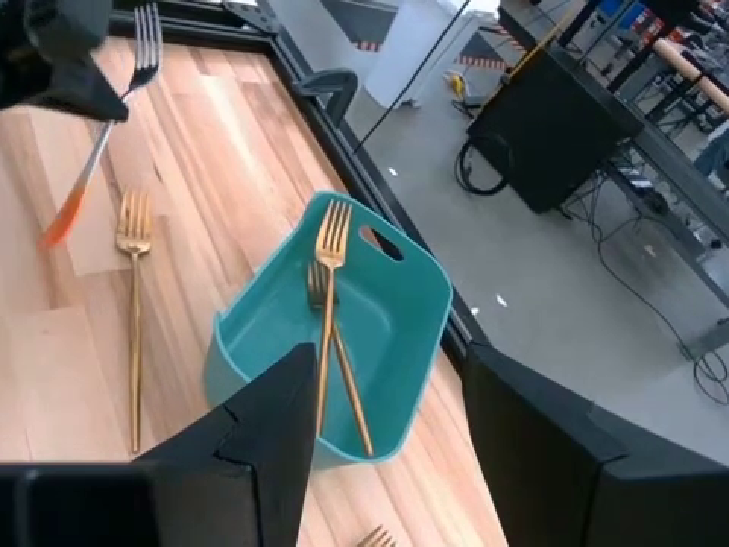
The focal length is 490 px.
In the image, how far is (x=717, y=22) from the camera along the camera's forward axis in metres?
2.58

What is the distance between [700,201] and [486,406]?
8.836 ft

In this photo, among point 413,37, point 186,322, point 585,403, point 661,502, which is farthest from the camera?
point 413,37

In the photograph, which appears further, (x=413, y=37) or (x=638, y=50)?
(x=638, y=50)

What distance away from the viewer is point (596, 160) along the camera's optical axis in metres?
2.25

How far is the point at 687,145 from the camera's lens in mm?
2748

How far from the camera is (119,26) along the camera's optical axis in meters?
0.53

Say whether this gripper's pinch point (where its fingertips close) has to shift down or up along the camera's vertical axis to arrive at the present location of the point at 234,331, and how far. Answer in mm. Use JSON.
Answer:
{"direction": "down", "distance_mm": 26}

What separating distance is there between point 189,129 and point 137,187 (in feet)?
0.34

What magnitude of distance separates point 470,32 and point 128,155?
7.187 ft

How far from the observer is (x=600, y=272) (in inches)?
99.29

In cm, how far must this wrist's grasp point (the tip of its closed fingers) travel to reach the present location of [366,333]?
34.6

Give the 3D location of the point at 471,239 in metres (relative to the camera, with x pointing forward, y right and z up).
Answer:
(2.164, 0.463, 0.148)

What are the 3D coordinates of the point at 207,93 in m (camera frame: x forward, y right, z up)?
(0.556, -0.180, 0.205)

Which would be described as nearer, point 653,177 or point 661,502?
point 661,502

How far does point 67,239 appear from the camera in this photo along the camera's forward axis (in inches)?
14.65

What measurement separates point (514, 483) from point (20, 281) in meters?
0.37

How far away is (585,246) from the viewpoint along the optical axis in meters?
2.60

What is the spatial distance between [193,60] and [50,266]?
33.8 cm

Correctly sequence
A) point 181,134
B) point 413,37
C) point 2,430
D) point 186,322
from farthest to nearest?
point 413,37 > point 181,134 > point 186,322 > point 2,430

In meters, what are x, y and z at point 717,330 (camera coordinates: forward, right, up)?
(2.402, 1.696, -0.274)

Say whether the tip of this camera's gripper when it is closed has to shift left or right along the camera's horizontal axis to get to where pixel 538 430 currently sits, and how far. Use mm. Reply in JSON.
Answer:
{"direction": "right", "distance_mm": 19}

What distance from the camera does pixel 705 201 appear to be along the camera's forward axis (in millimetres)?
2277

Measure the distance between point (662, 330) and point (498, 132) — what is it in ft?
4.19

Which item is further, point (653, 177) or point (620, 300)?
point (653, 177)

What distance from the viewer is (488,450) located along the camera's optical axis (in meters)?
0.09

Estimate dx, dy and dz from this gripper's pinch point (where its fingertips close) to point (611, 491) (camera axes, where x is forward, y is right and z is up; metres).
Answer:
(-0.051, 0.022, -0.006)
